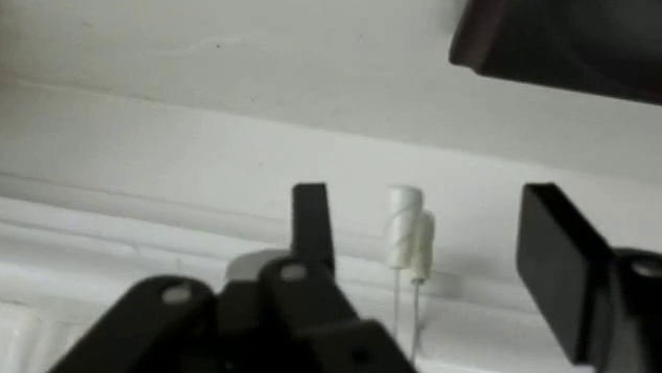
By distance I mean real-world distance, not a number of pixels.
<question>Next, the distance between pixel (x=340, y=223) and pixel (x=131, y=100). Round it. Don't use digits.</question>
<answer>nine centimetres</answer>
<question>What distance separates pixel (x=284, y=164) from the camera? Round it. Don't use digits.</question>
<answer>twenty-seven centimetres</answer>
<question>Guess how far pixel (x=340, y=223) is from the lens. Round it. Don't use digits.</question>
<answer>twenty-six centimetres</answer>
<question>how far apart pixel (x=291, y=71) and pixel (x=53, y=171)
Round it. Don't use digits.</question>
<answer>nine centimetres</answer>
